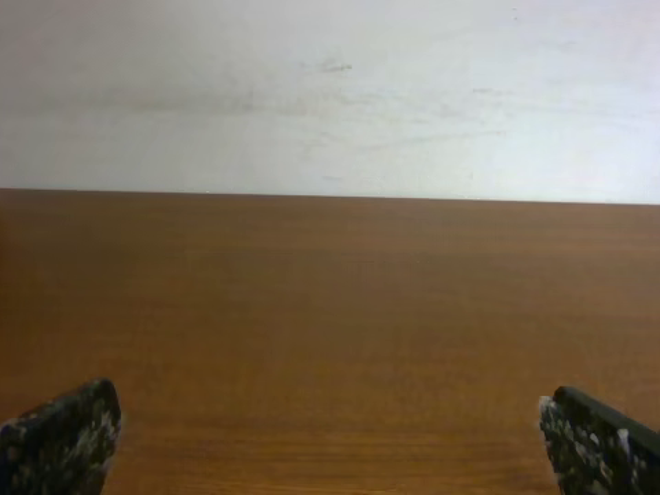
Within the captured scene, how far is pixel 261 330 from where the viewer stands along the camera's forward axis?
1.255 feet

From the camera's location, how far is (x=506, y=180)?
59.9cm

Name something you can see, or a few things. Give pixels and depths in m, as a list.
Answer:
- white wall [355,95]: 0.562 m

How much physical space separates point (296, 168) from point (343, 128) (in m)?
0.085

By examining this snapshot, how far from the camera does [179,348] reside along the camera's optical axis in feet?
1.193

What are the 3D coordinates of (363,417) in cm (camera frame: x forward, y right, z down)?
(30.2, 2.3, 11.5)

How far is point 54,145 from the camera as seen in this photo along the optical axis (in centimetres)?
63.0

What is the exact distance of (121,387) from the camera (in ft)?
1.080

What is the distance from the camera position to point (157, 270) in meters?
0.469

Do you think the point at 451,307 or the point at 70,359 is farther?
the point at 451,307

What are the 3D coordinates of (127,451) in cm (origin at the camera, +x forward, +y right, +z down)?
(28.2, -12.8, 12.9)

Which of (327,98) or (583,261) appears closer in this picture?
(583,261)

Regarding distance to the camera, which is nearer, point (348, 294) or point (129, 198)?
point (348, 294)

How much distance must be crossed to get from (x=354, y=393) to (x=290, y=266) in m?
0.183

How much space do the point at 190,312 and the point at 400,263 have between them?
0.216 m

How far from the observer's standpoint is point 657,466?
6.3cm

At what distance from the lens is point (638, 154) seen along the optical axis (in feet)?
1.857

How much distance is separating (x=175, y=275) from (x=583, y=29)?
53.2cm
